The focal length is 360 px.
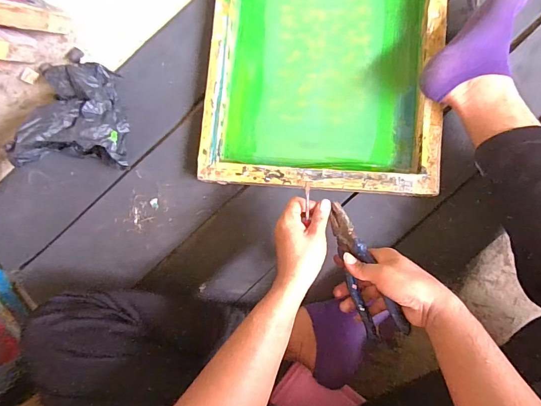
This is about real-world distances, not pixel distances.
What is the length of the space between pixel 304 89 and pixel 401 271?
1.310 feet

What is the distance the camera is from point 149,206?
0.67m

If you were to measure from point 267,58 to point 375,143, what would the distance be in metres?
0.26

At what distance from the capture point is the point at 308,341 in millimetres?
567

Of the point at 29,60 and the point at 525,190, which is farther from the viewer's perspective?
the point at 29,60

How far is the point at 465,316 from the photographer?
390 mm

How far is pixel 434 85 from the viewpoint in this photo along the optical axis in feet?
1.84

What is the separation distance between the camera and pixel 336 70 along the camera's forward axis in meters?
0.67

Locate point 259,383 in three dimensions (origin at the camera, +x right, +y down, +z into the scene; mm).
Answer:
(-13, 208, 413)

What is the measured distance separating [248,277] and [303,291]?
0.20m

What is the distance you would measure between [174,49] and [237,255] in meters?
0.42

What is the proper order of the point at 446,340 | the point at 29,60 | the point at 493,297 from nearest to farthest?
1. the point at 446,340
2. the point at 493,297
3. the point at 29,60

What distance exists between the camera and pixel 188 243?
2.216 feet

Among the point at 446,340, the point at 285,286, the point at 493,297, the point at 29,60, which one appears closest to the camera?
the point at 446,340

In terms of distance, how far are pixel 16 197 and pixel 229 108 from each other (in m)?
0.45

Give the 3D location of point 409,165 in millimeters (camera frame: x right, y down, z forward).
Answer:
(242, -66, 619)

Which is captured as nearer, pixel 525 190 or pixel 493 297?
pixel 525 190

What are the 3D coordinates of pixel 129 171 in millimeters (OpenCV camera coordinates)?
(-269, -60, 692)

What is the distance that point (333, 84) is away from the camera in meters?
0.68

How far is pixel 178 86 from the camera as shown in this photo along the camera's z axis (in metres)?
0.74

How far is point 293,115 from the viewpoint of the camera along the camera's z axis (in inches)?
26.88

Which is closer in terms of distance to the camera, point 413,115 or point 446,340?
point 446,340

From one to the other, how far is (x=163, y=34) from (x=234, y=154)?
0.926ft
